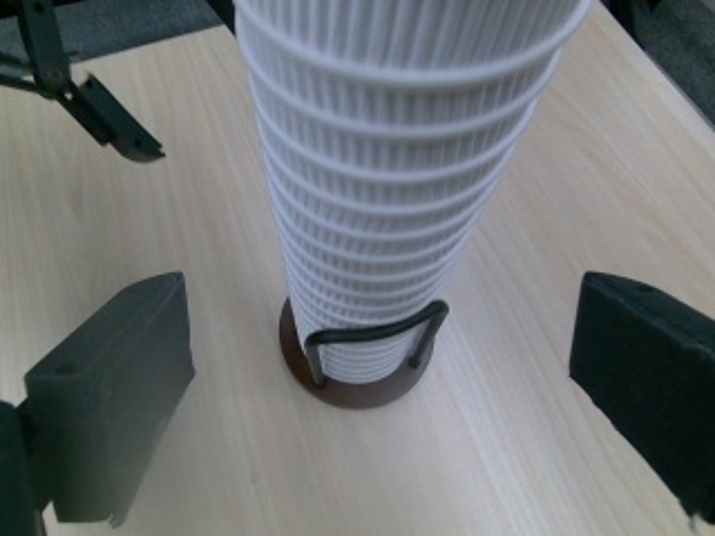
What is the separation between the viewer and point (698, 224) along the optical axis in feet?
1.273

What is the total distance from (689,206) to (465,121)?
0.373 m

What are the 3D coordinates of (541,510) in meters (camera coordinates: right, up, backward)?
(0.113, -0.149, -0.302)

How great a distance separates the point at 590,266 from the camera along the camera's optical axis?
371mm

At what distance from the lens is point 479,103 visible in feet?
0.346

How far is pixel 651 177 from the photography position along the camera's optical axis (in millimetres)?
406

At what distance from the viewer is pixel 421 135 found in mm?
109

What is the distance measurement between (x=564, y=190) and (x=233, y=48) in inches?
12.84

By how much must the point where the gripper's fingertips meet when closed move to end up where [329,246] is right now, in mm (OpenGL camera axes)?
(-13, 13, -44)

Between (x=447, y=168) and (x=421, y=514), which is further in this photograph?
(x=421, y=514)

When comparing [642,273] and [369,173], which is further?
[642,273]

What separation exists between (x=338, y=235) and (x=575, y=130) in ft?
1.157

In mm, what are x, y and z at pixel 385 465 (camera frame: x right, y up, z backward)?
(17, -126, -310)

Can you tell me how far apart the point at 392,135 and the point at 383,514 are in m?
0.262

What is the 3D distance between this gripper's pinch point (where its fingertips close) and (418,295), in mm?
81

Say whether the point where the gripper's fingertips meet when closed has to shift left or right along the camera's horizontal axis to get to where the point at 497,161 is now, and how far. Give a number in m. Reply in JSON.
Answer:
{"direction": "right", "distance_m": 0.034}

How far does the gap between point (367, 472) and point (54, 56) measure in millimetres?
274

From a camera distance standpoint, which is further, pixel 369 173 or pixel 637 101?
pixel 637 101

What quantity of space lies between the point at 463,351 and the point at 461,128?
10.02 inches

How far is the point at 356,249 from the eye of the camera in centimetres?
15.3

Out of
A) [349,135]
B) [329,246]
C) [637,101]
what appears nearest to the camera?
[349,135]

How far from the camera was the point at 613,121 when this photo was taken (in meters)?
0.429

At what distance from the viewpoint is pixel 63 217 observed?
0.379m

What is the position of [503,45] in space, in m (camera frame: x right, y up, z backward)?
(0.028, 0.043, -0.094)

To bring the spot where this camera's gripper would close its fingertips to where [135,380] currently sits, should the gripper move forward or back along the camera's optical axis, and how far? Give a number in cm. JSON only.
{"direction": "back", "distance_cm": 4.5}

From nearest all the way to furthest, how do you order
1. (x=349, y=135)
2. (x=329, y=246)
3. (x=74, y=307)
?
(x=349, y=135)
(x=329, y=246)
(x=74, y=307)

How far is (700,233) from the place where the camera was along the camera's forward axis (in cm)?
38.5
